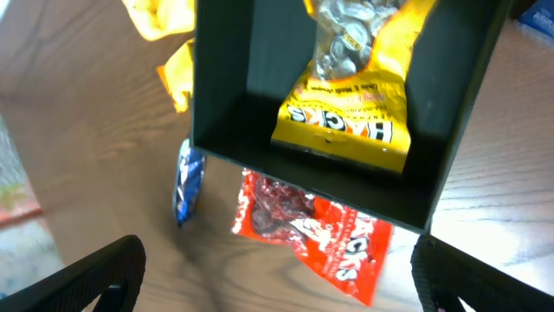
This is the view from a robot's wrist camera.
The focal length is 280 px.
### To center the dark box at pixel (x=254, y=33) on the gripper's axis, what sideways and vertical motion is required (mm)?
21 mm left, 65 mm up

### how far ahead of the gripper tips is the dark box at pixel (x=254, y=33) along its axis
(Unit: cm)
22.7 cm

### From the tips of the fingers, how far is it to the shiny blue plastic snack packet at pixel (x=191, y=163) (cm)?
26.7 cm

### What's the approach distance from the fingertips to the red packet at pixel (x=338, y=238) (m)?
0.126 m

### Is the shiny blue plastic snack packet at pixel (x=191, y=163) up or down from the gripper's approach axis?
down

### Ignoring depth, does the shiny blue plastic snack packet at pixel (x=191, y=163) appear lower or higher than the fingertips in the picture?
higher

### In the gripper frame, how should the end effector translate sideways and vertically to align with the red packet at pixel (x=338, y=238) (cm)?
5.6 cm right, 10.2 cm down

